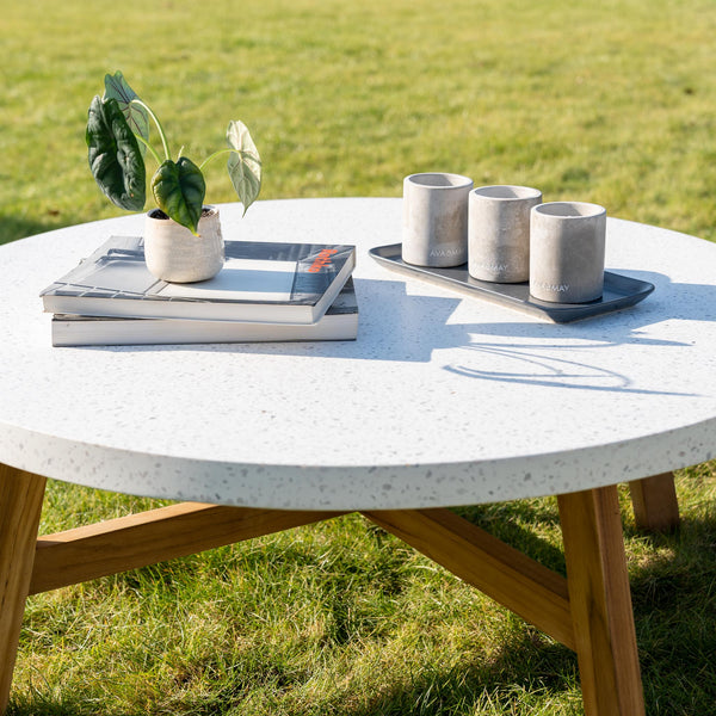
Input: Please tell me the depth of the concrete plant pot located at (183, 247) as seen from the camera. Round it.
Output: 1.5 m
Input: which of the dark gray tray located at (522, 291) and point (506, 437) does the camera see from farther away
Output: The dark gray tray located at (522, 291)
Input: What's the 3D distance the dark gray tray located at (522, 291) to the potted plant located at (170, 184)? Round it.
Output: 0.4 m
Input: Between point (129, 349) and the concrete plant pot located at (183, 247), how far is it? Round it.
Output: 0.1 m
